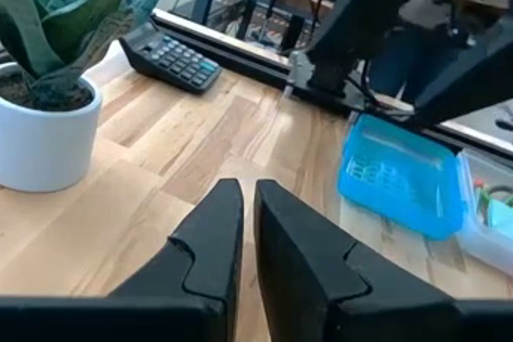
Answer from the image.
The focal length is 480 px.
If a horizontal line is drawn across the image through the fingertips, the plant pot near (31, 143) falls above it.
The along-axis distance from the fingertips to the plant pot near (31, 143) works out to 9.7 in.
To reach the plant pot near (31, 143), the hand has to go left.
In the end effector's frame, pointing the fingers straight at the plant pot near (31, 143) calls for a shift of 5.9 in to the left and 3.5 in down.
